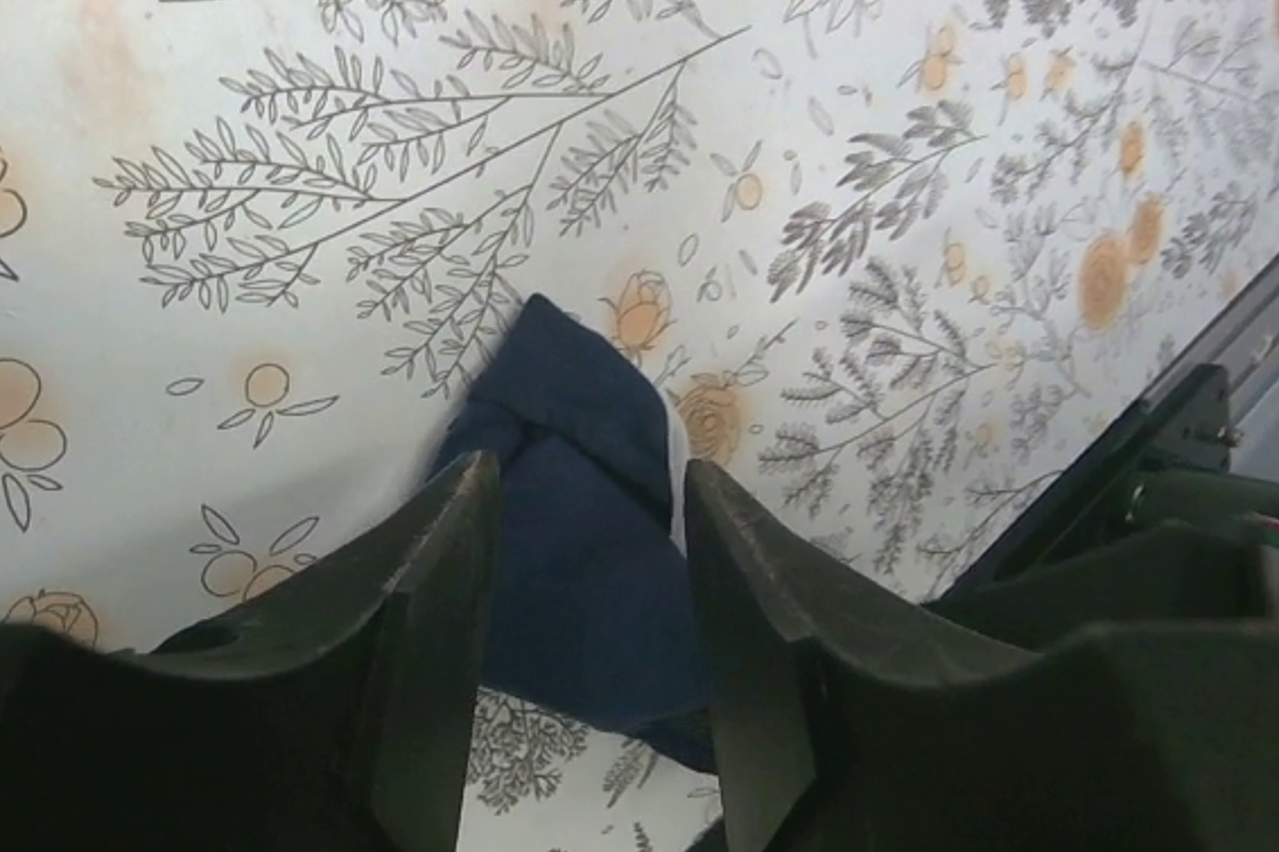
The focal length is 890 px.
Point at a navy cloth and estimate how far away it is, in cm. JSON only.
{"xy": [593, 624], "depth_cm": 19.7}
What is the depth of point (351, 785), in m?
0.065
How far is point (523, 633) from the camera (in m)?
0.191
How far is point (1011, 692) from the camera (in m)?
0.041
